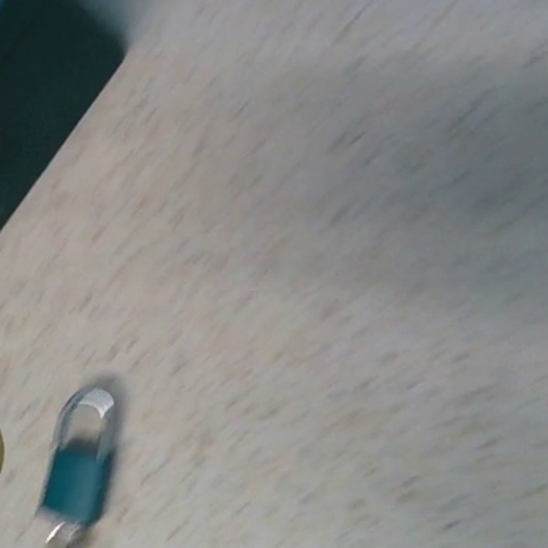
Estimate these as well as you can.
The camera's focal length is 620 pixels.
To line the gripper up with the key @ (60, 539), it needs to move 9.4 centimetres left.
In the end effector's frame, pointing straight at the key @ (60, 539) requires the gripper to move down.
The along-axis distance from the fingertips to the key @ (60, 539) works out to 8.7 centimetres.
